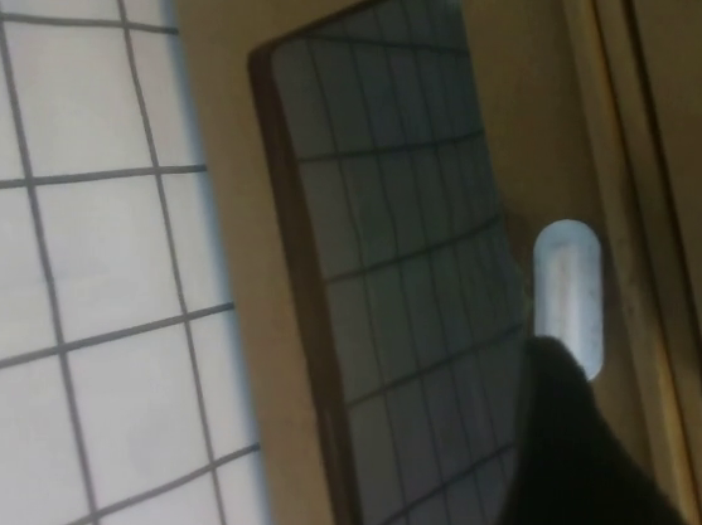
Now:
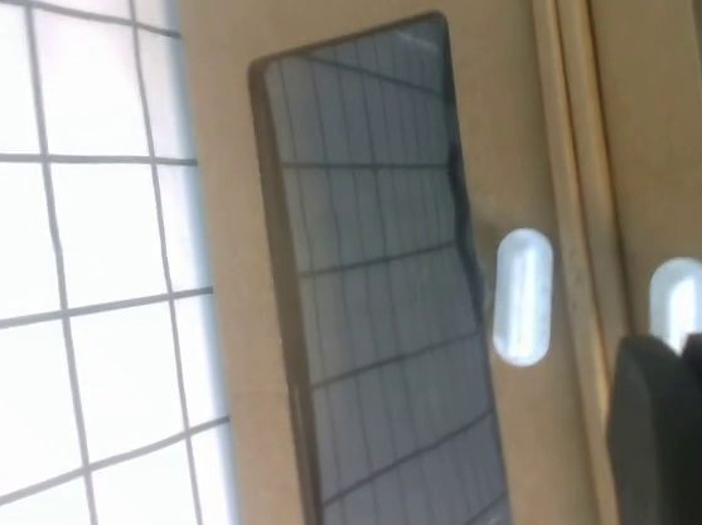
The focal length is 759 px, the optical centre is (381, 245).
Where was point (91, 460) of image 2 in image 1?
[100, 506]
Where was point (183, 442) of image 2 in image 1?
[208, 476]
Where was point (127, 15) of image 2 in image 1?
[116, 16]
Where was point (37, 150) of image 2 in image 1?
[20, 174]
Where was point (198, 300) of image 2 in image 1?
[218, 318]
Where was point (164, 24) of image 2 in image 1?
[160, 21]
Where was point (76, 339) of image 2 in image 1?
[76, 376]
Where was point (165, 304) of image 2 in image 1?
[180, 326]
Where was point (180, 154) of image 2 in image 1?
[188, 160]
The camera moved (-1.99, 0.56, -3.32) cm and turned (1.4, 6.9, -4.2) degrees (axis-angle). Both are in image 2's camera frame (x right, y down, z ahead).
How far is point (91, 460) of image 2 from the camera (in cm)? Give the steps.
Same point in image 1: (100, 506)
Lens distortion: small
With the camera's turn undone = (100, 506) rotated by (-1.4, -6.9, 4.2) degrees = (-33, 516)
Disparity in x = -33 − 91 = -124 px
Pixels from centre = -33 − 381 = -414 px
Depth = (focal length × move right − pixels from centre × move ahead) ÷ disparity = (759 × (-1.99) − (-414) × (-3.32)) ÷ (-124) = (-1510.41 − 1374.48) ÷ (-124) = -2884.89 ÷ (-124) = 23.3 cm
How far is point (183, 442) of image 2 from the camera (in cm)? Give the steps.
Same point in image 1: (208, 476)
Lens distortion: small
With the camera's turn undone = (208, 476) rotated by (-1.4, -6.9, 4.2) degrees = (89, 488)
Disparity in x = 89 − 183 = -94 px
Pixels from centre = 89 − 381 = -292 px
Depth = (focal length × move right − pixels from centre × move ahead) ÷ disparity = (759 × (-1.99) − (-292) × (-3.32)) ÷ (-94) = (-1510.41 − 969.44) ÷ (-94) = -2479.85 ÷ (-94) = 26.4 cm
